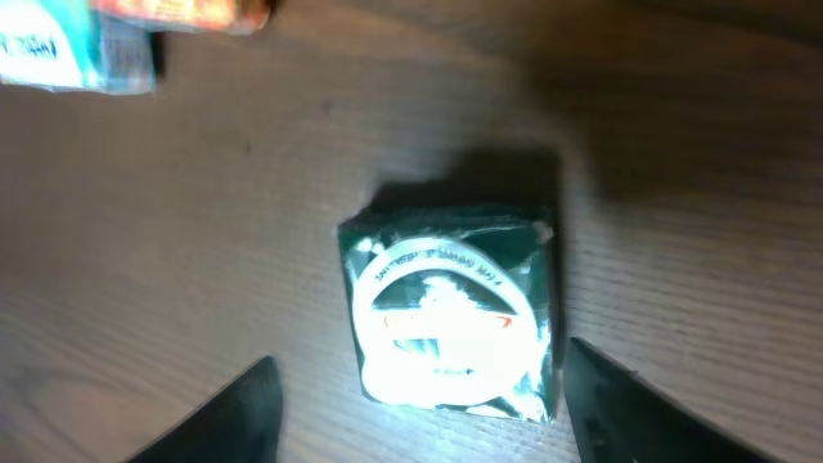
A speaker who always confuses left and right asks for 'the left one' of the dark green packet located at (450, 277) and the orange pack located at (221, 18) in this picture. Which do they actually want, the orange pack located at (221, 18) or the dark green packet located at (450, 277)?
the dark green packet

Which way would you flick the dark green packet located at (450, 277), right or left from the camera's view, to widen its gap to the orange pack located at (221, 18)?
right

